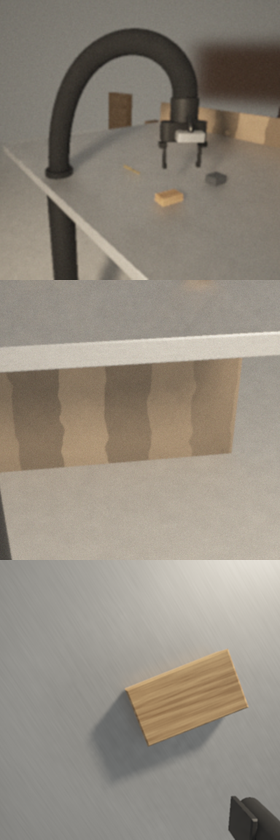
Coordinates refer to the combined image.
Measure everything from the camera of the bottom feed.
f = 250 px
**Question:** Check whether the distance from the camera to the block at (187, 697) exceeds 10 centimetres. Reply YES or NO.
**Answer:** YES

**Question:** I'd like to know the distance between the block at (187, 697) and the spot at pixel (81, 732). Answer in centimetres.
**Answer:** 7.4 centimetres

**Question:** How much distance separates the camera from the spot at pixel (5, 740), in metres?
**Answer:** 0.166 metres

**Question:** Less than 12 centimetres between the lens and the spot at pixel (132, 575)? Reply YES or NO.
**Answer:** NO

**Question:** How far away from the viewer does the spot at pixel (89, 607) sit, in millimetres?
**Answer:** 162 millimetres

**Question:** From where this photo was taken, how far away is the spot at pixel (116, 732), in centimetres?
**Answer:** 17.0 centimetres

